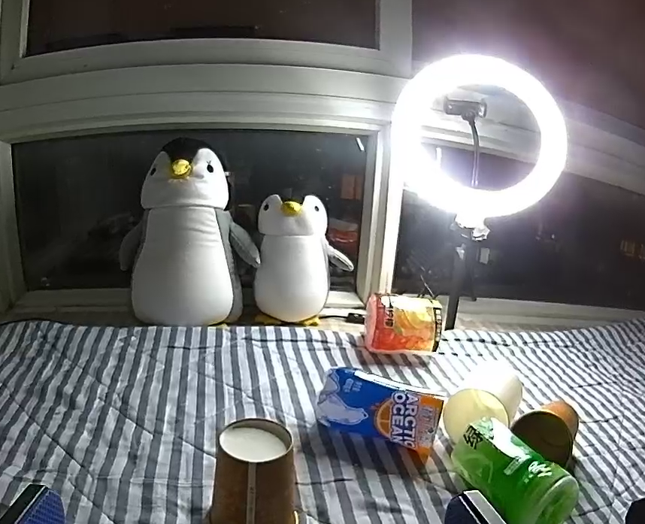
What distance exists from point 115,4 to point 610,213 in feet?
3.584

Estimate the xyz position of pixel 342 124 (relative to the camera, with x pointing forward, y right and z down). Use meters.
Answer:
(0.757, 0.038, -0.232)

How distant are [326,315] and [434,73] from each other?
442 mm

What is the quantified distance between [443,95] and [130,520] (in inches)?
29.34

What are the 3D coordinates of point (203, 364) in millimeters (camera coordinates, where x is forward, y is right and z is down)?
(578, -155, 133)

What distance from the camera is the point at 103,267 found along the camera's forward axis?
2.627 ft

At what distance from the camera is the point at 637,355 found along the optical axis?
0.722m

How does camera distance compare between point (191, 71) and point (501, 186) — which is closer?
point (191, 71)

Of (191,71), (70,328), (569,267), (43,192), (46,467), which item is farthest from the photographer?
(569,267)

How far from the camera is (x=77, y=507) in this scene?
1.014 feet

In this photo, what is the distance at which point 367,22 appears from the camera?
2.377 feet

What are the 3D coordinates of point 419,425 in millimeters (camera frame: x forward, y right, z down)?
(423, 98, 154)

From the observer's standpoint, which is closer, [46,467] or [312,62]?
[46,467]

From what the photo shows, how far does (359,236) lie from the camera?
85.6 cm

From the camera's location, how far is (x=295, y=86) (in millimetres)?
712

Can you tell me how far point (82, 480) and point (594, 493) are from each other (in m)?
0.519

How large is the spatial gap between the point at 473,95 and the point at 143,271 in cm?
61.6

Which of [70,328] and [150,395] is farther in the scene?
[70,328]

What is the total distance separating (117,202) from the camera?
2.538 feet

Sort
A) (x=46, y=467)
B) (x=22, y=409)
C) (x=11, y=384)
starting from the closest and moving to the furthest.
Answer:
(x=46, y=467)
(x=22, y=409)
(x=11, y=384)

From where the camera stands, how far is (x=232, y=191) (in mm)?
799

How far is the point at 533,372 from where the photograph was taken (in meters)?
0.646

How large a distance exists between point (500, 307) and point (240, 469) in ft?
2.493
